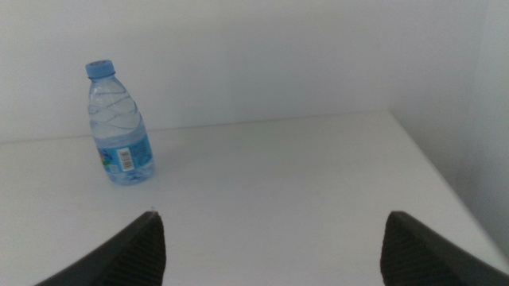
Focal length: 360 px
Q: Measure the bottle for me, longest side. Roughly is fine.
A: 17 centimeters.
Q: What's the camera's distance to the bottle? Roughly is fine.
A: 46 centimeters.
